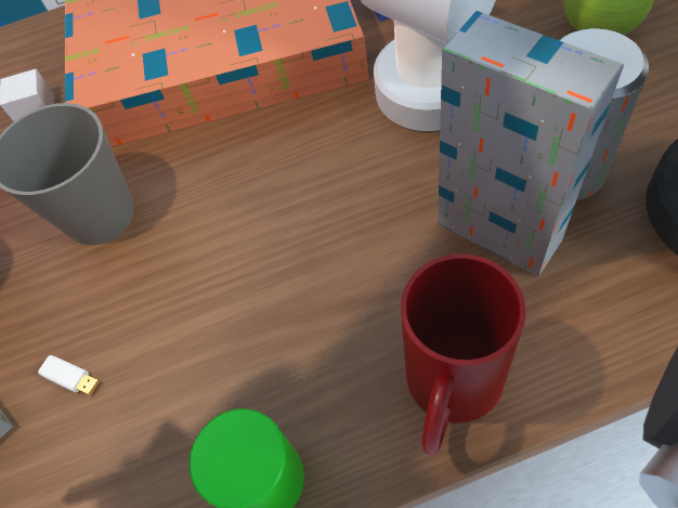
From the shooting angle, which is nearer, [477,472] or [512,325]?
[512,325]

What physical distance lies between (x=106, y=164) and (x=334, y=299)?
205 mm

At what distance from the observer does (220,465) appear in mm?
368

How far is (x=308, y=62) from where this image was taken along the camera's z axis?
567 millimetres

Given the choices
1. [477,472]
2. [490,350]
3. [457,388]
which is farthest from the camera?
[490,350]

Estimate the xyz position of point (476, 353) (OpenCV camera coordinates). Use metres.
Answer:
(0.098, 0.071, 0.449)

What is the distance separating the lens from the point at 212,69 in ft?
1.832

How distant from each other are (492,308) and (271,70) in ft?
0.996

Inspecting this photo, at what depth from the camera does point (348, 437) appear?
0.434 m

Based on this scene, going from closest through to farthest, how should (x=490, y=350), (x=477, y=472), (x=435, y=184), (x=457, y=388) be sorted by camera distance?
1. (x=457, y=388)
2. (x=477, y=472)
3. (x=490, y=350)
4. (x=435, y=184)

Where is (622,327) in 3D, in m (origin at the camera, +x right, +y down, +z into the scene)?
(0.202, 0.053, 0.449)

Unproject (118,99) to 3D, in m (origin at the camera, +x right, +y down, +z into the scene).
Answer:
(-0.194, -0.137, 0.554)

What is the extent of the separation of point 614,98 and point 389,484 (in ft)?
0.954

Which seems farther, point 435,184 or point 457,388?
point 435,184

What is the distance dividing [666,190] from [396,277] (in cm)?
20.8

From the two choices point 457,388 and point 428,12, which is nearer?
point 457,388

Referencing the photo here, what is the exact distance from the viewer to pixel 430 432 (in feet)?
1.135

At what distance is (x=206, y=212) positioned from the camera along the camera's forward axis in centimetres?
54.6

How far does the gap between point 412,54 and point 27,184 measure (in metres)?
0.332

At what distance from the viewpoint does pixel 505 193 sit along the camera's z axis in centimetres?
42.3

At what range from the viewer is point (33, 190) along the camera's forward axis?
51.9 cm

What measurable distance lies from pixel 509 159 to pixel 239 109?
0.296 meters

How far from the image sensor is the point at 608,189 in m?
0.509
